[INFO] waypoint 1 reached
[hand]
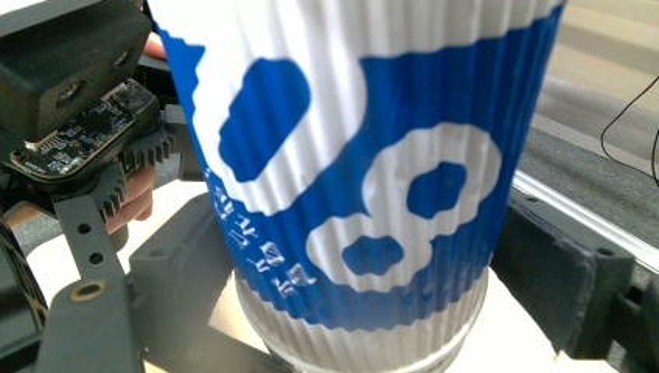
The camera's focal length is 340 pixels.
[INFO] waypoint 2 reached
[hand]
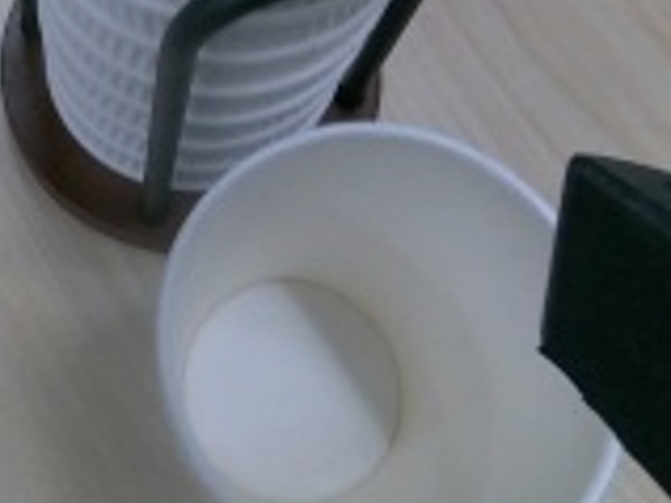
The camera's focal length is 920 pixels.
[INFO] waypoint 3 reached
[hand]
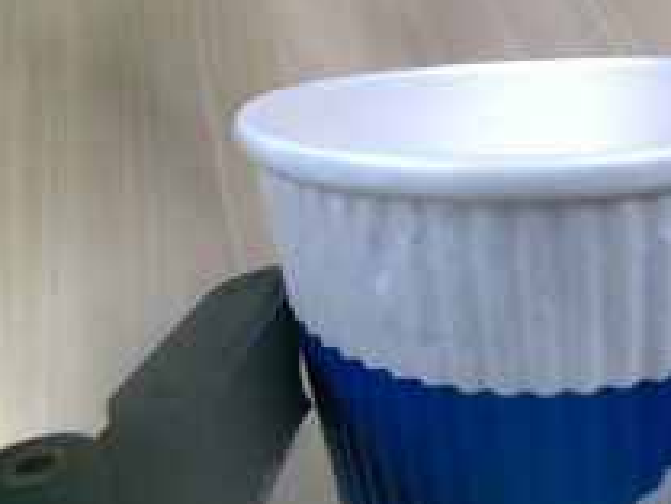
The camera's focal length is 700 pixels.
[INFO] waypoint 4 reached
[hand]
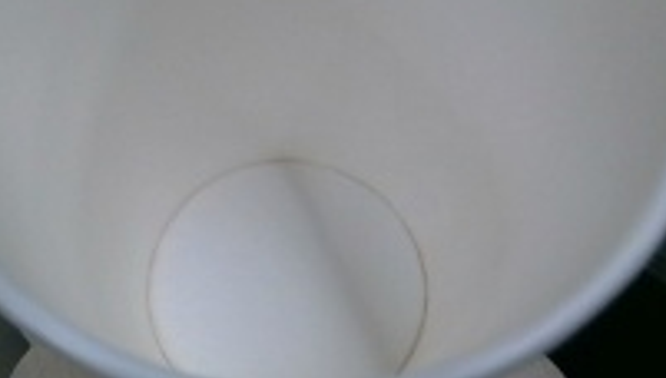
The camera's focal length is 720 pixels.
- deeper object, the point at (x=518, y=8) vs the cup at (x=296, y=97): cup at (x=296, y=97)
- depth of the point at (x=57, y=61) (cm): 8.6
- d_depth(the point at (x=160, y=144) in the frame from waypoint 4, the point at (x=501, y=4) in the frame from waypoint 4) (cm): 3.2
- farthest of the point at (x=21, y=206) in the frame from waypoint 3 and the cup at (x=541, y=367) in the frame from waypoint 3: point at (x=21, y=206) in the frame from waypoint 3
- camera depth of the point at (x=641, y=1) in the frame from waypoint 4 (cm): 7.4
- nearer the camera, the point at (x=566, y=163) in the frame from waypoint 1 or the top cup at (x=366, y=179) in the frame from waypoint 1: top cup at (x=366, y=179) in the frame from waypoint 1
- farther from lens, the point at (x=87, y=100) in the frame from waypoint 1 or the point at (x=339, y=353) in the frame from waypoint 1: point at (x=87, y=100) in the frame from waypoint 1
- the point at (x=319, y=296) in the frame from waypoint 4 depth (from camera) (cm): 13.5
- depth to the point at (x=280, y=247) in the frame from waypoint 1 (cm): 6.1
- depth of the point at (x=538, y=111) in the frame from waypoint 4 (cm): 9.0
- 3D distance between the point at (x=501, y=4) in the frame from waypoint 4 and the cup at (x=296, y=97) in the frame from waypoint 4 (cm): 4.8
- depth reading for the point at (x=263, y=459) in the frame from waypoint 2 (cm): 24.5
